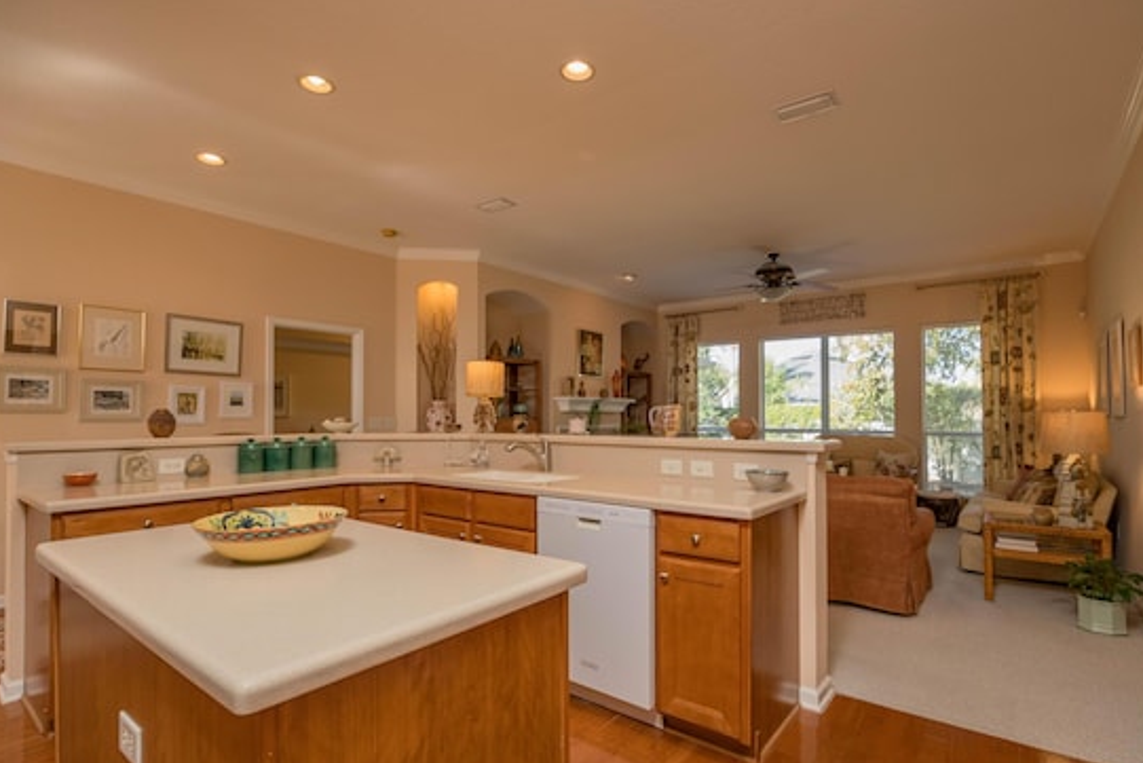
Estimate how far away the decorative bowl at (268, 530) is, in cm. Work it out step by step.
Edge pixels: (193, 528), (346, 516)
Real span ≈ 33.1 cm
Apparent span = √((346 − 193)² + (528 − 516)²) = 153 px
Focal length ≈ 570 px
Distance from the camera = focal length × real span / apparent span = 570 × 33.1 / 153 = 123.3 cm
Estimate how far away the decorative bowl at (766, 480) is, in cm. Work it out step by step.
Edge pixels: (746, 478), (788, 481)
Real span ≈ 17.8 cm
Apparent span = √((788 − 746)² + (481 − 478)²) = 42 px
Distance from the camera = focal length × real span / apparent span = 570 × 17.8 / 42 = 241.6 cm
